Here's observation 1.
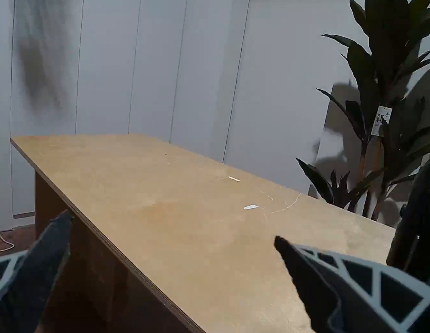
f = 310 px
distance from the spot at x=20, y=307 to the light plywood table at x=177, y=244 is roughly 46 centimeters
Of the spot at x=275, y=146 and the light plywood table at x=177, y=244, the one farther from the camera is the spot at x=275, y=146.
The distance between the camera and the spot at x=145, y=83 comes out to 226 centimeters.
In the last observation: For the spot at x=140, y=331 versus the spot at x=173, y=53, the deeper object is the spot at x=173, y=53.
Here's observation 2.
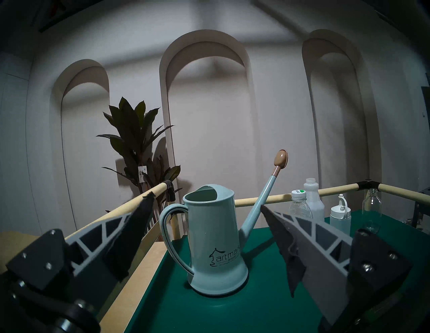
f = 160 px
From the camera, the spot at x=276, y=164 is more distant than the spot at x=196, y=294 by 16 centimeters.
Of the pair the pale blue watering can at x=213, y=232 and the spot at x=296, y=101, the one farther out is the spot at x=296, y=101.
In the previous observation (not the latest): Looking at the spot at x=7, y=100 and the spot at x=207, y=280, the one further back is the spot at x=7, y=100.
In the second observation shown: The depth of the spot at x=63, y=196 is 156 centimeters.
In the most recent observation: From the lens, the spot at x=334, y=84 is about 151 centimeters away.
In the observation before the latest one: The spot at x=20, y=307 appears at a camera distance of 7 centimeters.
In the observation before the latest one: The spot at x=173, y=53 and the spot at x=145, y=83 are 34 centimeters apart.
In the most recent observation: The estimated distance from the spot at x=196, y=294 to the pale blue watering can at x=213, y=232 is 15 centimeters.
